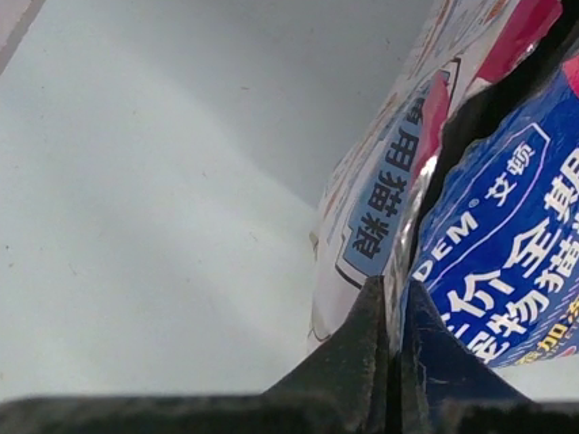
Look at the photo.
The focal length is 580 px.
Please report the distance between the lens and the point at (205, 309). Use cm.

The depth is 48.8 cm.

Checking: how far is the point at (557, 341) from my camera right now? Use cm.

It's roughly 20.8 cm from the lens.

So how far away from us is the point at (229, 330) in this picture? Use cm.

Depth: 47.9 cm.

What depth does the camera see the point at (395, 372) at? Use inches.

Somewhere near 3.5 in.

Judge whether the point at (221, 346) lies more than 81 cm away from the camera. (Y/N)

N

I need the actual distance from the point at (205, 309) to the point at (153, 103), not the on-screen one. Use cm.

Around 17.5 cm.

